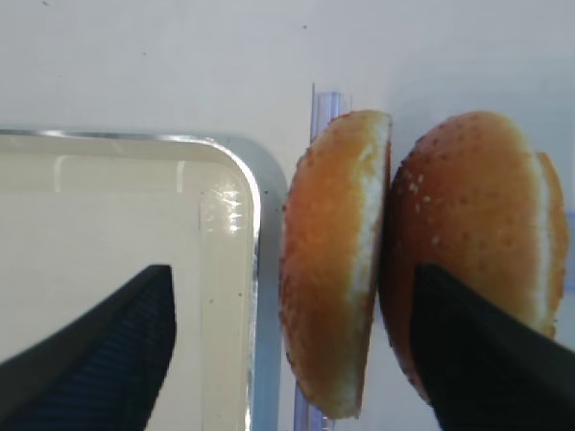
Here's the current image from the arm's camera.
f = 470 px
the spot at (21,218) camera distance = 236 mm
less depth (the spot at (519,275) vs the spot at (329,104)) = The spot at (519,275)
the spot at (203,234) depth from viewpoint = 223 mm
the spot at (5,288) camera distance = 241 mm
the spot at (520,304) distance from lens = 110 mm
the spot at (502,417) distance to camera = 75 mm
